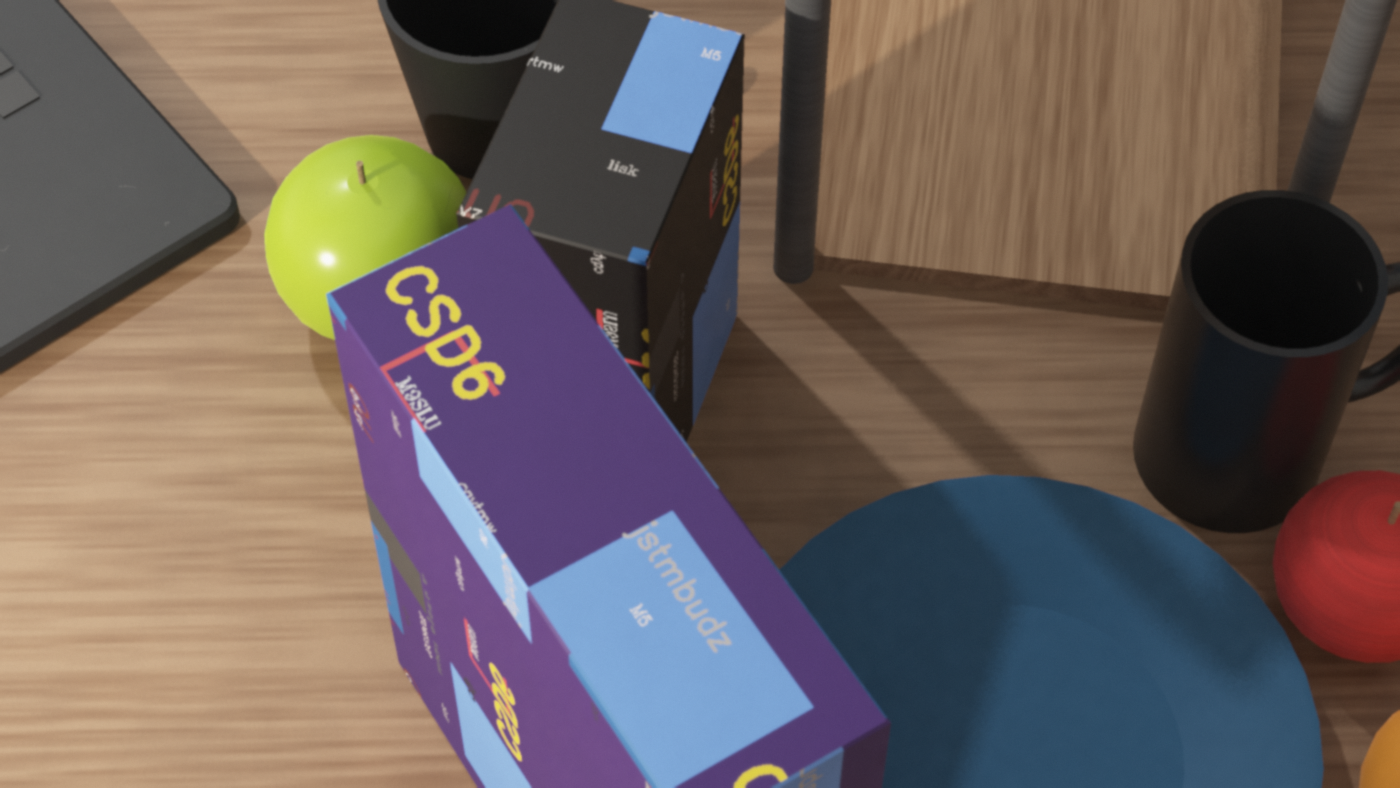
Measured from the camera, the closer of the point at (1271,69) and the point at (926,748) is the point at (926,748).
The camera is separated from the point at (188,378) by 952 mm.
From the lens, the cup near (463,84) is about 940 mm away.
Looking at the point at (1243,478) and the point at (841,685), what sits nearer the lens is the point at (841,685).
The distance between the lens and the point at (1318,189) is 888 mm.
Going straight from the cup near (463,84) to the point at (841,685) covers 362 mm.
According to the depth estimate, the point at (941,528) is 903 mm from the camera.
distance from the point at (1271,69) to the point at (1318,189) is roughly 143 mm
